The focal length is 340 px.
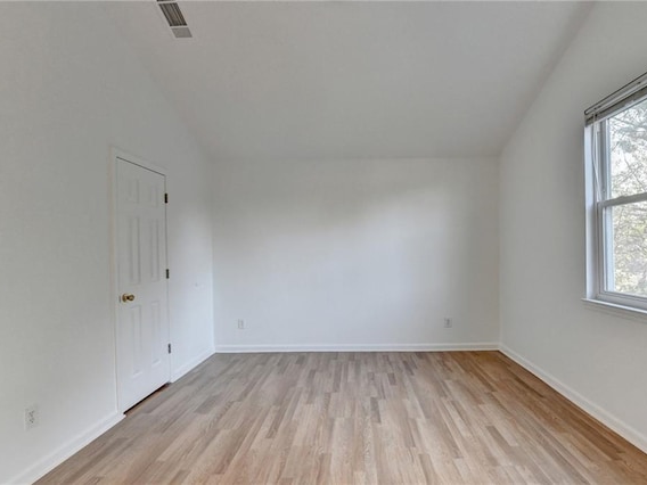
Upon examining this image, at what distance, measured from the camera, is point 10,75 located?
1923 mm

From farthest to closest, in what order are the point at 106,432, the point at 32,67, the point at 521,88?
the point at 521,88 → the point at 106,432 → the point at 32,67

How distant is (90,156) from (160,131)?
0.96 meters

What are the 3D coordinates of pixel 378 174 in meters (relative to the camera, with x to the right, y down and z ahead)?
(0.70, -0.86, 4.26)

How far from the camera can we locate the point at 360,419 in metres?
2.50

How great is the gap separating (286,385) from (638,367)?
2.66m

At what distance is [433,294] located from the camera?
165 inches

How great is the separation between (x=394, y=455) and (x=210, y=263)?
3136 mm

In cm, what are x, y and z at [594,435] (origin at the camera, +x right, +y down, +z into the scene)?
(179, 127, 218)

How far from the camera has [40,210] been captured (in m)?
2.07

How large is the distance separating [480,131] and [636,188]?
1.80 meters

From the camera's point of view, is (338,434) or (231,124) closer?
(338,434)

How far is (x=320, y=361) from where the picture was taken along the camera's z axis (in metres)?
3.88

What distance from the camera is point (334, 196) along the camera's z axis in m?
4.29

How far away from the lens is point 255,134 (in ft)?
12.7

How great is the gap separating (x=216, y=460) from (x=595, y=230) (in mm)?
3090

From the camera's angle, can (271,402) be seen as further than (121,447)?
Yes

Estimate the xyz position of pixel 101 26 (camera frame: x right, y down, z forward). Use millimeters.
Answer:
(-1640, -1601, 2565)

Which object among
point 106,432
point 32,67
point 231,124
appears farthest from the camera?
point 231,124

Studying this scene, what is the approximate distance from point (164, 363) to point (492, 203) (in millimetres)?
4092

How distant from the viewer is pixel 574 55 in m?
2.66

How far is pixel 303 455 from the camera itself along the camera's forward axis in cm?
207
